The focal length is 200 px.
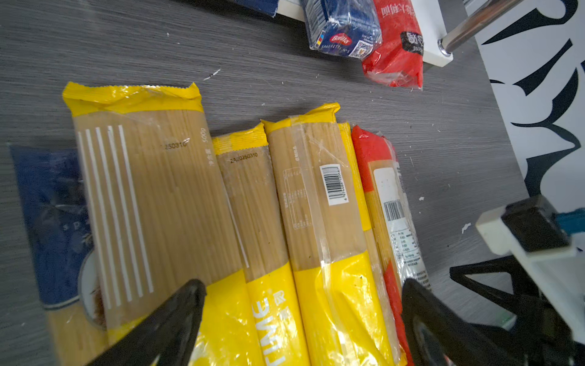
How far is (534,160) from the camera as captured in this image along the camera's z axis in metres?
0.51

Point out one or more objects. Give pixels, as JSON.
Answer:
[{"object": "dark-blue bag", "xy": [50, 215]}]

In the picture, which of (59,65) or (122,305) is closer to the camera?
(122,305)

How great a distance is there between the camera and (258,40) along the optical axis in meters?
0.26

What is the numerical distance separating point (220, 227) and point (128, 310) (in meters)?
0.07

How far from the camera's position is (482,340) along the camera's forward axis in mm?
56

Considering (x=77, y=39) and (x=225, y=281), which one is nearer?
(x=225, y=281)

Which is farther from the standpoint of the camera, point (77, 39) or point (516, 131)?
point (516, 131)

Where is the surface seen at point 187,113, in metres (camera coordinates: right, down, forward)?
(-0.093, -0.047, 0.170)

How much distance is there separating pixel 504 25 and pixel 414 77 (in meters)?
0.58

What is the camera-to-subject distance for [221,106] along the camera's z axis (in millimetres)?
224

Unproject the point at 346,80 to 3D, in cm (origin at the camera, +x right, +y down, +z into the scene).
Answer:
(7.0, -13.5, 31.3)

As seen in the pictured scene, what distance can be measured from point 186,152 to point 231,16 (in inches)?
7.42

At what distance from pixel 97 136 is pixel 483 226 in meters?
0.30

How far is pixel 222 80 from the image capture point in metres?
0.23

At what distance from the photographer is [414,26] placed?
0.21 m

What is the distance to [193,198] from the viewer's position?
0.16 metres

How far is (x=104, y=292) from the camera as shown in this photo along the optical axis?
12.5 centimetres
